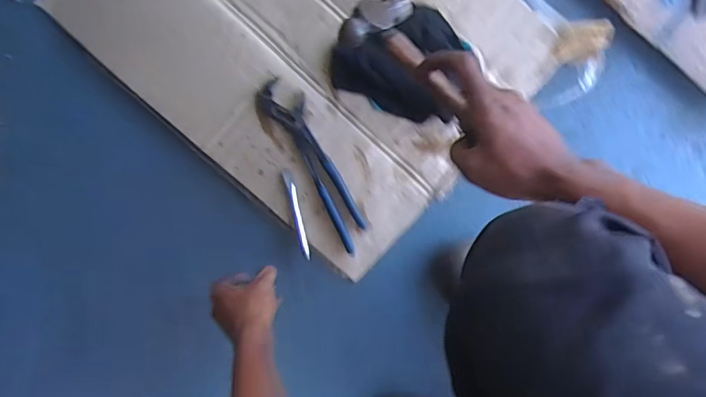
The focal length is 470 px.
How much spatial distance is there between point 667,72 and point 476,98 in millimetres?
386

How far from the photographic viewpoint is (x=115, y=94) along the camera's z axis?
0.773 metres

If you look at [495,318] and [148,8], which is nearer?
[495,318]

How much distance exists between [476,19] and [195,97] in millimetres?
402

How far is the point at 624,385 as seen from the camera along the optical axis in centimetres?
18.7

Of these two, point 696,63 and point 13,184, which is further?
point 13,184

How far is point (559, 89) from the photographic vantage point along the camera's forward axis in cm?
65.4

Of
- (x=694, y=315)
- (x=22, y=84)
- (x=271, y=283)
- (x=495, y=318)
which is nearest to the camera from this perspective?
(x=694, y=315)

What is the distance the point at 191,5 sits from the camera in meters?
0.672

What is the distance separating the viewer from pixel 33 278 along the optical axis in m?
0.661

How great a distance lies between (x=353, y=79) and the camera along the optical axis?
2.168 ft

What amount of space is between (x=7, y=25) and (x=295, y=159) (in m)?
0.469

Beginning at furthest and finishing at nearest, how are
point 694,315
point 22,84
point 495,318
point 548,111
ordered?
1. point 22,84
2. point 548,111
3. point 495,318
4. point 694,315

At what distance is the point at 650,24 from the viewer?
2.032ft

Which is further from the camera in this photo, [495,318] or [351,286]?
[351,286]

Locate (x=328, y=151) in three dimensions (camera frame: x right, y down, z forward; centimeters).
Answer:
(-3.4, -6.6, 67.1)

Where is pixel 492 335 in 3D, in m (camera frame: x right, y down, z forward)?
(0.073, 0.072, 0.241)

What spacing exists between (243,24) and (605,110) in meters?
0.523

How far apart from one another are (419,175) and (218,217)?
0.333 m

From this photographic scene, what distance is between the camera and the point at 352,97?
67.7cm

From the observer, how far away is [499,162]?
1.341 ft

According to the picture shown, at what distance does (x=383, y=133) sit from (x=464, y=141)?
228 millimetres

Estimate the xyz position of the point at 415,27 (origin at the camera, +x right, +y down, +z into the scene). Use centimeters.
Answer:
(8.5, -23.1, 65.0)
